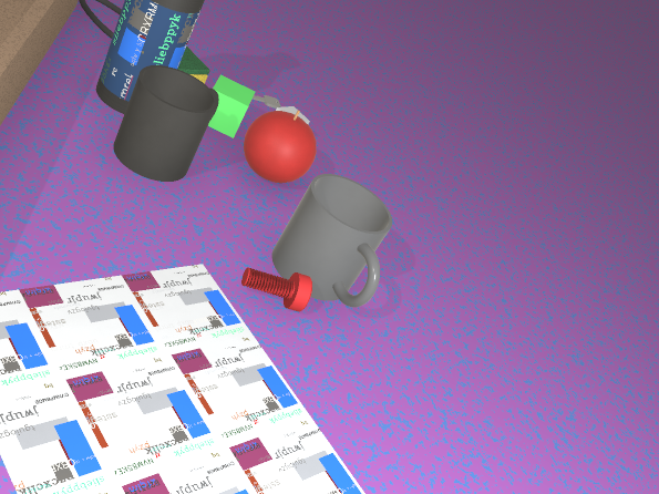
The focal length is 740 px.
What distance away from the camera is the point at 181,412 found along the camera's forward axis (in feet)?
1.567

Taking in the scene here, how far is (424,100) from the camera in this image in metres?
1.144

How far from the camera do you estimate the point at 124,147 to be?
64.7 centimetres

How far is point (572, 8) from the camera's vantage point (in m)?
2.435

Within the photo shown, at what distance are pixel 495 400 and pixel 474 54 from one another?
3.201ft

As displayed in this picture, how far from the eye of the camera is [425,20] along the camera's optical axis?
150.2 cm

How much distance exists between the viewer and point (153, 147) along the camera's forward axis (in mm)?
636

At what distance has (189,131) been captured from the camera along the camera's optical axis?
0.636 m

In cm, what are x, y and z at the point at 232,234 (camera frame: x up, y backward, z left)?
(1.1, -65.1, 8.6)

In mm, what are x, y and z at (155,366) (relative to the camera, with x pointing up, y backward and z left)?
(-81, -496, 118)

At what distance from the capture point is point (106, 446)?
17.02 inches

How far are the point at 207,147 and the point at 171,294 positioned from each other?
230 millimetres

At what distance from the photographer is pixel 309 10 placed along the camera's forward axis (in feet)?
3.992

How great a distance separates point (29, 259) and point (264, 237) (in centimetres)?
22.0

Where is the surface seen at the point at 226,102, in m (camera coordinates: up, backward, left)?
(0.149, -0.759, 0.106)

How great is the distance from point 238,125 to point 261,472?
0.407 meters
